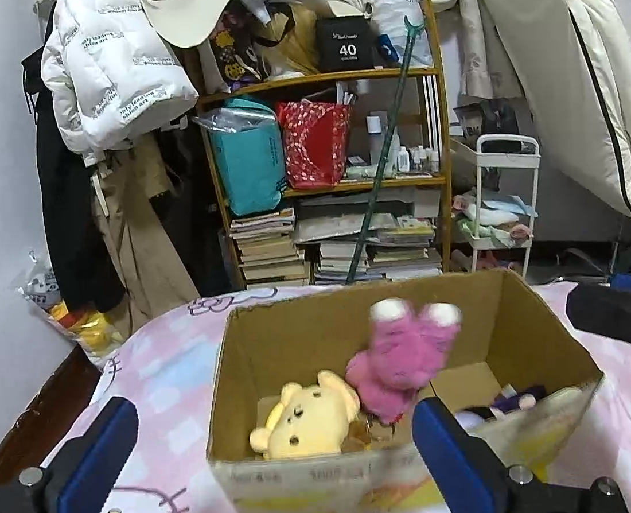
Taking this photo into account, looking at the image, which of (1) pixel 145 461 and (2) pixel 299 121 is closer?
(1) pixel 145 461

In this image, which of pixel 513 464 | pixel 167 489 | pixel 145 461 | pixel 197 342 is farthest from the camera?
pixel 197 342

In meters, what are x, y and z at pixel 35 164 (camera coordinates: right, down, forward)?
(-0.892, -0.338, 0.861)

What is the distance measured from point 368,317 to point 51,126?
0.937m

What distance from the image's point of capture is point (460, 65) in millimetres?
1051

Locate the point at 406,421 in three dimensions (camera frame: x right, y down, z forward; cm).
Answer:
(8.2, 13.9, 27.4)

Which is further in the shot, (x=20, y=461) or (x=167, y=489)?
(x=20, y=461)

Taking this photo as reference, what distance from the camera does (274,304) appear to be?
27.0 cm

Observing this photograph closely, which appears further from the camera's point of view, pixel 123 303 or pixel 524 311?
pixel 123 303

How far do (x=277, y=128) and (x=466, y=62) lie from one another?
2.277 ft

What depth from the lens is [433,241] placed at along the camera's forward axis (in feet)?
3.689

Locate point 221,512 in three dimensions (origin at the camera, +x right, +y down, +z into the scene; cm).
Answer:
(-6.7, 19.3, 21.0)

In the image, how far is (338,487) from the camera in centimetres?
15.9

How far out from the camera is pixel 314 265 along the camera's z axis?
3.762 feet

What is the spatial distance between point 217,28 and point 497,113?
0.744 m

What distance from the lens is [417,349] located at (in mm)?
237

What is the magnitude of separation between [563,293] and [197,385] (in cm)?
51.8

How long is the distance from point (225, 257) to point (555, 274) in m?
1.263

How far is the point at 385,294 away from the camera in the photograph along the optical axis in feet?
0.913

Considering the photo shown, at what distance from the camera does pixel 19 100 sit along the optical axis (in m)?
0.773

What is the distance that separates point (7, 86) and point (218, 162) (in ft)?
2.631

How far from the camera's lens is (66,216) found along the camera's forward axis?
0.774 metres

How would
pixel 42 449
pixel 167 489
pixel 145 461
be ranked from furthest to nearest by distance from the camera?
1. pixel 42 449
2. pixel 145 461
3. pixel 167 489
